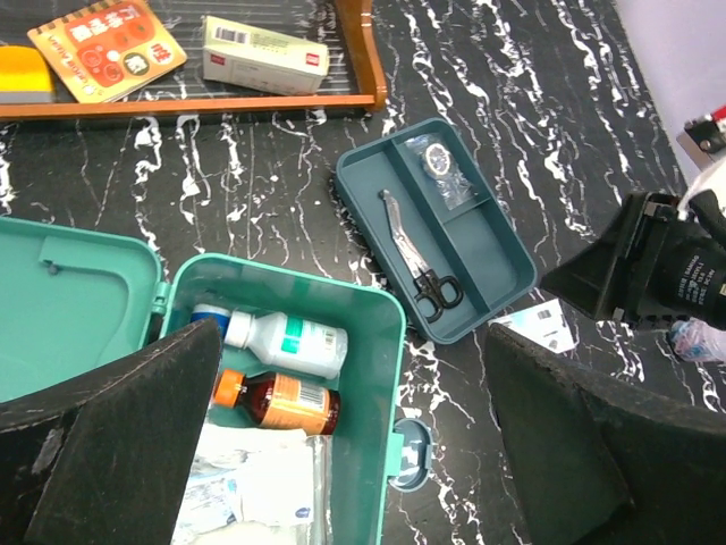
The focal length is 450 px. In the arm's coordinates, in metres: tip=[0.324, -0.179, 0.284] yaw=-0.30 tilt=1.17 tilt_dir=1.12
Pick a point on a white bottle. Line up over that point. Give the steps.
White bottle: pixel (293, 343)
Spot straight below the gripper: (252, 372)
Gap right in the image ~ 0.027 m
Gap up in the image ~ 0.022 m
Image right, in the arm's axes = (cos(yaw), sin(yaw)) = (cos(-0.30), sin(-0.30)) = (0.955, -0.296)
Image up, in the arm's axes = (-sin(yaw), cos(yaw)) = (0.296, 0.955)
Move = gap right * image right + gap up * image up = 0.027 * (0.955, -0.296) + 0.022 * (0.296, 0.955) = (0.032, 0.013) m
New position = tip + move = (0.324, -0.179) + (0.032, 0.013) = (0.356, -0.166) m
Length of the move = sqrt(0.032**2 + 0.013**2) = 0.035 m
Lined up before the move (within 0.02 m)? 0.035 >= 0.02, so no
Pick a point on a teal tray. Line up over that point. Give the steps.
Teal tray: pixel (470, 241)
Spot straight below the gripper: (252, 372)
Gap right in the image ~ 0.229 m
Gap up in the image ~ 0.148 m
Image right, in the arm's axes = (cos(yaw), sin(yaw)) = (cos(-0.30), sin(-0.30)) = (0.955, -0.296)
Image up, in the arm's axes = (-sin(yaw), cos(yaw)) = (0.296, 0.955)
Move = gap right * image right + gap up * image up = 0.229 * (0.955, -0.296) + 0.148 * (0.296, 0.955) = (0.263, 0.074) m
New position = tip + move = (0.324, -0.179) + (0.263, 0.074) = (0.587, -0.105) m
Length of the move = sqrt(0.263**2 + 0.074**2) = 0.273 m
Lined up before the move (within 0.02 m)? 0.273 >= 0.02, so no
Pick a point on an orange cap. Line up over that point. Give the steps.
Orange cap: pixel (228, 388)
Spot straight below the gripper: (252, 372)
Gap right in the image ~ -0.021 m
Gap up in the image ~ -0.015 m
Image right, in the arm's axes = (cos(yaw), sin(yaw)) = (cos(-0.30), sin(-0.30)) = (0.955, -0.296)
Image up, in the arm's axes = (-sin(yaw), cos(yaw)) = (0.296, 0.955)
Move = gap right * image right + gap up * image up = -0.021 * (0.955, -0.296) + (-0.015) * (0.296, 0.955) = (-0.024, -0.008) m
New position = tip + move = (0.324, -0.179) + (-0.024, -0.008) = (0.300, -0.187) m
Length of the move = sqrt((-0.024)**2 + (-0.008)**2) = 0.025 m
Lined up before the move (within 0.02 m)? 0.025 >= 0.02, so no
